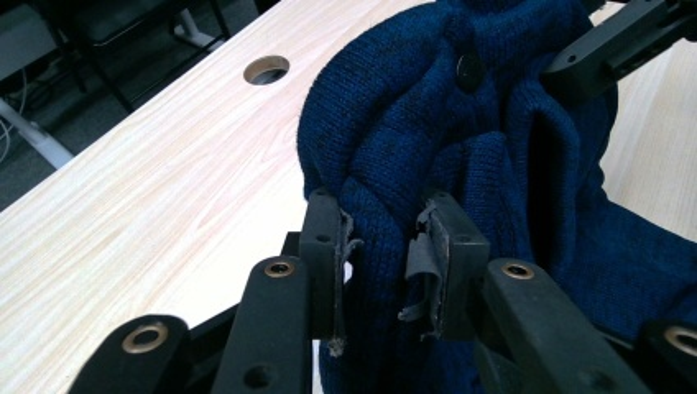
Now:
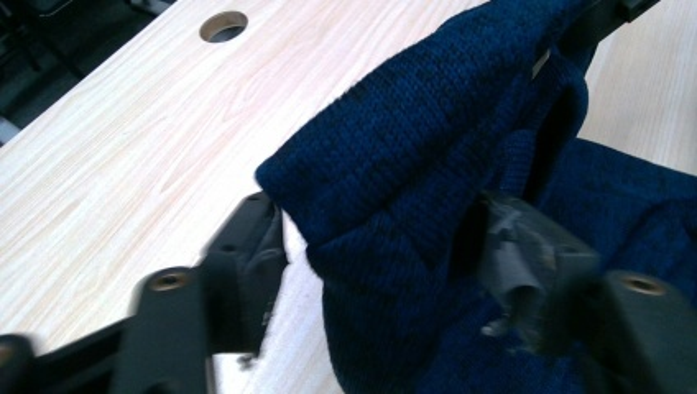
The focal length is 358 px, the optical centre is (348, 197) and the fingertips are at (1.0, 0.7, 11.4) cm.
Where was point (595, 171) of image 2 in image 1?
[628, 241]
